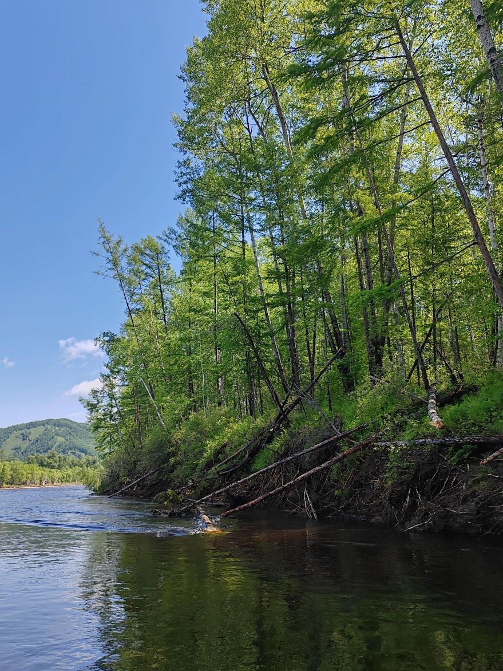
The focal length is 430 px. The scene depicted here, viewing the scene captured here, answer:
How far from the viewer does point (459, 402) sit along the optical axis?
10073mm

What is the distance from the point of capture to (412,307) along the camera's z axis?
13.8m

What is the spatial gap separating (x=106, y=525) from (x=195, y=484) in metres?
6.30

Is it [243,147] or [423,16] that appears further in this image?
[243,147]

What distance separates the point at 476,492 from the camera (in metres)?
7.95

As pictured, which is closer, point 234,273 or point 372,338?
point 372,338

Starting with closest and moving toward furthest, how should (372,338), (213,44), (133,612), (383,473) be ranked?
1. (133,612)
2. (383,473)
3. (372,338)
4. (213,44)

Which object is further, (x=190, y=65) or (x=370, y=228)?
(x=190, y=65)

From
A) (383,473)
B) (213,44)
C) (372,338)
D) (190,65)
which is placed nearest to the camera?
(383,473)

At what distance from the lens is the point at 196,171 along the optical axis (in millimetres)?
20134

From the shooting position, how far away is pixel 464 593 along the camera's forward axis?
16.3ft

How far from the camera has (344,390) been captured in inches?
675

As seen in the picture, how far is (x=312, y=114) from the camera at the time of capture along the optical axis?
55.6ft

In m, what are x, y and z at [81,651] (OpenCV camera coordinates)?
(-1.52, 2.82, 3.86)

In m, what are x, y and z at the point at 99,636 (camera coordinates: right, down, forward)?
(-1.46, 2.89, 4.15)

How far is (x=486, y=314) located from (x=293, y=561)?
7.78 meters

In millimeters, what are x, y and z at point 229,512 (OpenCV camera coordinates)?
(-592, 4675, 11478)

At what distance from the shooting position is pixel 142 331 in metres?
31.5

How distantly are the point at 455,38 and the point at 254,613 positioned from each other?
46.9 ft

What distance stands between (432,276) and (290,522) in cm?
780

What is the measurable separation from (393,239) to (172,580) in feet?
40.7

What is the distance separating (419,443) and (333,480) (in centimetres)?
348

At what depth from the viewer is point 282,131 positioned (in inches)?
670
